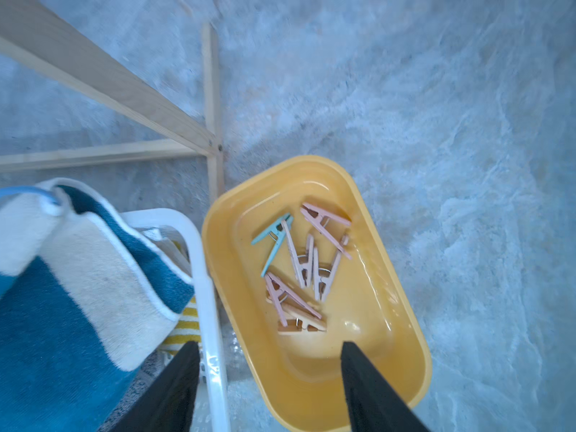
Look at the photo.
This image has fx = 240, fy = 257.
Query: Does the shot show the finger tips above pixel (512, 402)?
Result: Yes
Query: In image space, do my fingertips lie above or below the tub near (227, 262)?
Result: Below
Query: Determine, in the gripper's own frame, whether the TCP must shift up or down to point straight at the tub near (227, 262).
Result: Down
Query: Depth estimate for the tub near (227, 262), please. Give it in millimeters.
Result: 276 millimetres
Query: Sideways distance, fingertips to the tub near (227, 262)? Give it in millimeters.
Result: Left by 54 millimetres
